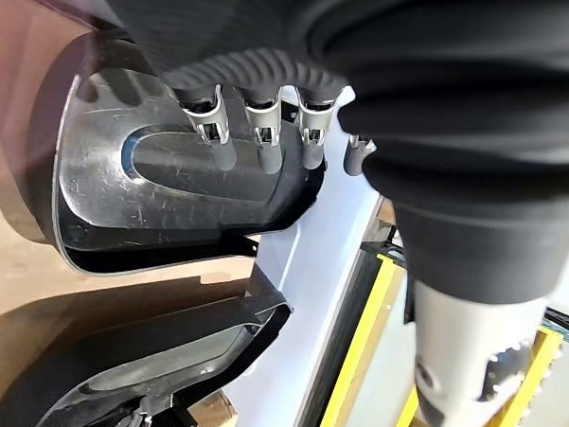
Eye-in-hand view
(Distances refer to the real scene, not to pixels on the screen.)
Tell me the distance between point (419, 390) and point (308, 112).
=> 11.8 centimetres.
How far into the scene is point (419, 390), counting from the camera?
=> 7.3 centimetres.
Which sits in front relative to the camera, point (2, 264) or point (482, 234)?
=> Point (482, 234).
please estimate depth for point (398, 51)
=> 5.1 centimetres.
